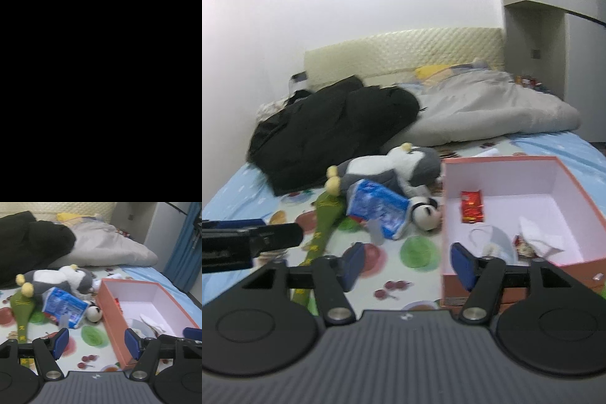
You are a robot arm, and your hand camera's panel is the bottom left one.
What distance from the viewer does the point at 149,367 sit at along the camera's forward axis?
0.223 feet

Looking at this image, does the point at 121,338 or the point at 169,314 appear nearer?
the point at 121,338

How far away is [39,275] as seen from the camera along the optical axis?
1.684ft

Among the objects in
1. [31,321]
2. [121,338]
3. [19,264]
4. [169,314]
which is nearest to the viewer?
[121,338]

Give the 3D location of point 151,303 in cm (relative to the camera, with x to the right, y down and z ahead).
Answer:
(26.2, 0.2, 72.6)

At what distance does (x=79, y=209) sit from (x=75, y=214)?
0.949 ft

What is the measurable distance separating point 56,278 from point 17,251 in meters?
0.245

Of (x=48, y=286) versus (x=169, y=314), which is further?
(x=169, y=314)

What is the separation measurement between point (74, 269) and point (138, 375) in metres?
0.568

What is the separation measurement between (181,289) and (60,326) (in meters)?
2.364

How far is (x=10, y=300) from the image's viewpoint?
1.475 feet

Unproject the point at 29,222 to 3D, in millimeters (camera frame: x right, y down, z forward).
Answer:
(-385, -434, 633)

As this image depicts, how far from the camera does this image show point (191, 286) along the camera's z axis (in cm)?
216.2

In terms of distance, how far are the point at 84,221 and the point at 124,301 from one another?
43.88 inches

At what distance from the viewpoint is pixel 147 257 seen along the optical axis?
1.101 m

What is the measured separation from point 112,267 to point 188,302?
0.571 meters

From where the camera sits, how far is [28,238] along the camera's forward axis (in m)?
0.582

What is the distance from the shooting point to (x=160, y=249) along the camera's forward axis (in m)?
2.120

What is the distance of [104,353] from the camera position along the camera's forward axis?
43.6cm

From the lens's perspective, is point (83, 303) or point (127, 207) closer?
point (83, 303)

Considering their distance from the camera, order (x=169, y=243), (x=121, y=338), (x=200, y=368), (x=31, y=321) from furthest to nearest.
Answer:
(x=169, y=243)
(x=31, y=321)
(x=121, y=338)
(x=200, y=368)

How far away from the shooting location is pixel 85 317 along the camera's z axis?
0.548 metres

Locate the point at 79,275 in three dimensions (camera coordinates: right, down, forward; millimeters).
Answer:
(-86, -113, 584)
